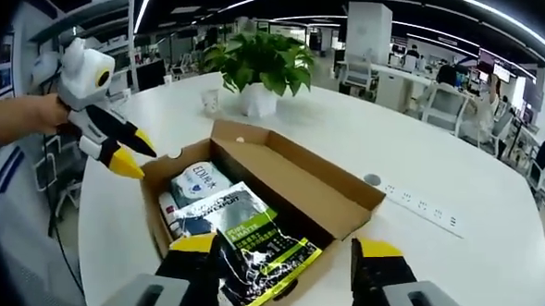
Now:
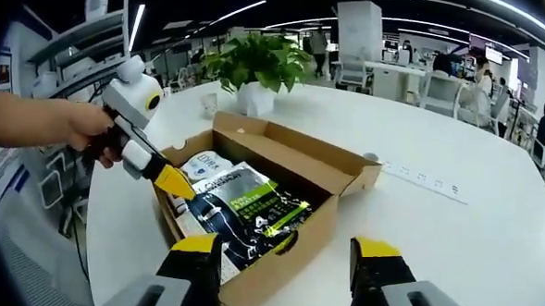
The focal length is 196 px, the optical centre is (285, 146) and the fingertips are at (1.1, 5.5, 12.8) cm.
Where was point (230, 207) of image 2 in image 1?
[227, 238]
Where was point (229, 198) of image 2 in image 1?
[225, 226]
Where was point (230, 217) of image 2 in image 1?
[227, 250]
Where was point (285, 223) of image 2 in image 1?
[284, 261]
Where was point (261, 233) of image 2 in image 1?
[258, 270]
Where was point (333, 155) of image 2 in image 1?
[335, 176]
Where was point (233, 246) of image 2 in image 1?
[230, 282]
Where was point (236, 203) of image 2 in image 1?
[233, 234]
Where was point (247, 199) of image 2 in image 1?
[245, 229]
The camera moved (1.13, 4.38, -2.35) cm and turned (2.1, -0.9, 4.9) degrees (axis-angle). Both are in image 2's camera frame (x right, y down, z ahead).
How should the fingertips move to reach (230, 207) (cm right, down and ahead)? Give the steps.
Match in image 1: (227, 238)
Lens distortion: too large to triangulate
Depth ≈ 21.9 cm
Right of the camera ≈ -6.4 cm
Down from the camera ≈ 7.3 cm
From the fingertips = (right, down, depth) − fingertips = (-6.4, 7.3, 21.9) − (1.1, 5.5, 12.8) = (-7.5, 1.8, 9.1) cm
Between the fingers? no
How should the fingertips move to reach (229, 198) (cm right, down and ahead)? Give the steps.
Match in image 1: (225, 226)
Lens distortion: too large to triangulate
Depth ≈ 23.2 cm
Right of the camera ≈ -7.0 cm
Down from the camera ≈ 6.5 cm
From the fingertips = (right, down, depth) − fingertips = (-7.0, 6.5, 23.2) − (1.1, 5.5, 12.8) = (-8.1, 1.0, 10.4) cm
Between the fingers? no
